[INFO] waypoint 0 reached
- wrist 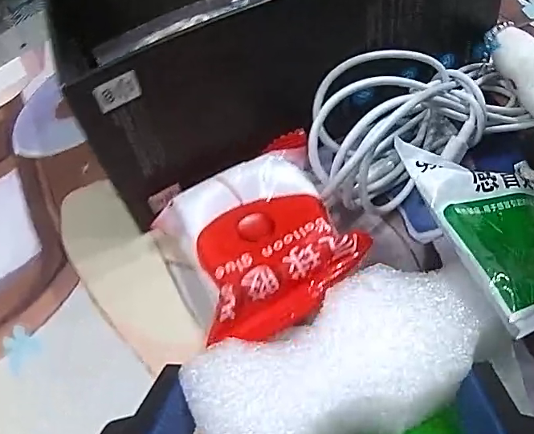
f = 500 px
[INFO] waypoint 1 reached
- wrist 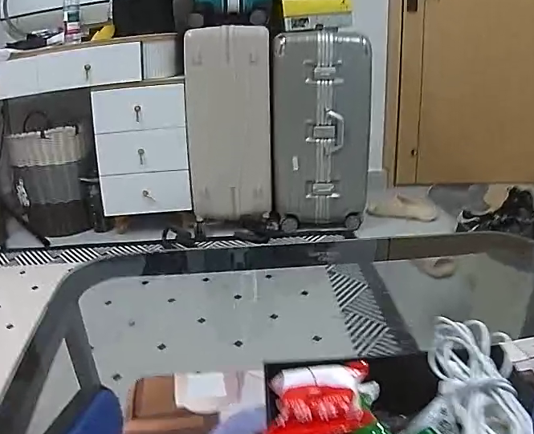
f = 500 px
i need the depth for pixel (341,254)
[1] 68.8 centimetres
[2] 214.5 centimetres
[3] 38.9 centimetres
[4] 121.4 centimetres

1

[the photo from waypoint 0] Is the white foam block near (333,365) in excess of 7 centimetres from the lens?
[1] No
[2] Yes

2

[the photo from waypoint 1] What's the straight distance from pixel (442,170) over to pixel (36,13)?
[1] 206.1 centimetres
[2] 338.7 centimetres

1

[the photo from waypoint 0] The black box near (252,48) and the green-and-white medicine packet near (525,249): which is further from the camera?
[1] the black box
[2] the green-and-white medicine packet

1

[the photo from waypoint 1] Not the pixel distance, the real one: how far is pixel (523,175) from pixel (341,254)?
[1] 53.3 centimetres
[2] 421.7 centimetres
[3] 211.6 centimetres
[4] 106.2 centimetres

3

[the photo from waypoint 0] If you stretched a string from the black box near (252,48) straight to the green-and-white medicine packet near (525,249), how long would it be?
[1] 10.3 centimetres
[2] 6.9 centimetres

1

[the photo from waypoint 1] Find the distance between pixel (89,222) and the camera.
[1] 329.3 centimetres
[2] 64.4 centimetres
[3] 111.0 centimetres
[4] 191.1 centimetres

4

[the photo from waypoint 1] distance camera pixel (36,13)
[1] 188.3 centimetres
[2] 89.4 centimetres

1

